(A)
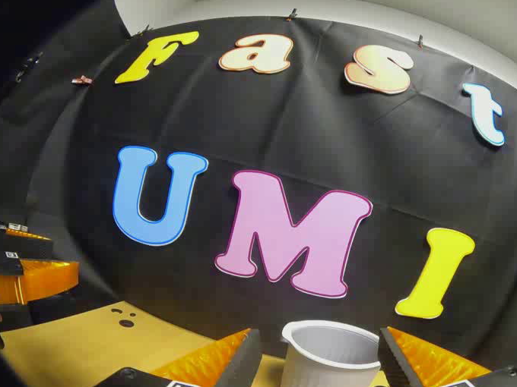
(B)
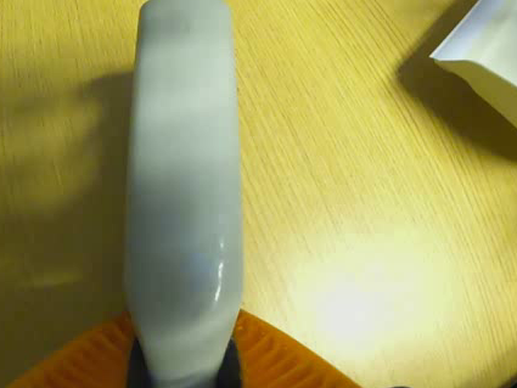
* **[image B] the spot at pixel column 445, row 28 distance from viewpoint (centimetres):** 21.5
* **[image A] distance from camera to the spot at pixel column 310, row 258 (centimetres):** 59.4
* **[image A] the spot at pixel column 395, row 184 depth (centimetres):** 57.4
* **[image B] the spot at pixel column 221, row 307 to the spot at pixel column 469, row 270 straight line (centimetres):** 15.5
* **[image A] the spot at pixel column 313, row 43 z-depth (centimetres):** 68.6
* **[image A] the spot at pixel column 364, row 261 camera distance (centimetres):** 56.7
